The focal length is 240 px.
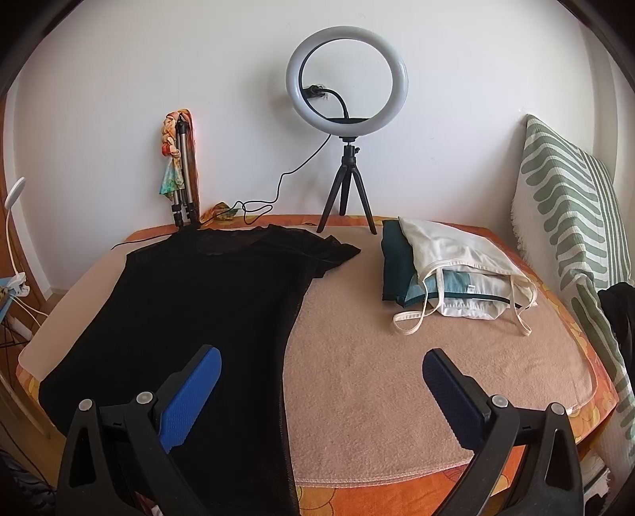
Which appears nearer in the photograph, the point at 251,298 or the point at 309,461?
the point at 309,461

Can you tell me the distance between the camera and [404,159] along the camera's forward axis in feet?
1.80

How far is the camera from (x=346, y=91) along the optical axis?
44.9cm

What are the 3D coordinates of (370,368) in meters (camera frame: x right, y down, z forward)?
(0.056, 0.105, 0.265)

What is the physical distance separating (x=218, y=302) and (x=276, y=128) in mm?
435

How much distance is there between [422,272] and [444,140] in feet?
1.42

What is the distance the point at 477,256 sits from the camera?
1.141 ft

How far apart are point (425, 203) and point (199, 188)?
0.63 metres

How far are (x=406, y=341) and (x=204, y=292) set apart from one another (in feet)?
1.02

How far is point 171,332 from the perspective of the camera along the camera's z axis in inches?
11.45

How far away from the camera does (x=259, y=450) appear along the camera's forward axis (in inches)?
6.90

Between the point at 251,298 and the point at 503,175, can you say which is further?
the point at 503,175

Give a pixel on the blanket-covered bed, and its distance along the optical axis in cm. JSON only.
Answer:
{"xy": [397, 377], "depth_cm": 25.3}

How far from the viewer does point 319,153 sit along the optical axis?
21.70 inches

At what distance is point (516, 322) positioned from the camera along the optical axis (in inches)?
11.64

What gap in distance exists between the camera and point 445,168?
1.812 feet

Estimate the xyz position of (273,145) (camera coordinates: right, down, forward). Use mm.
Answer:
(-118, -326, 537)

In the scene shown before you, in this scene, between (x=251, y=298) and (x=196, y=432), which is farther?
(x=251, y=298)
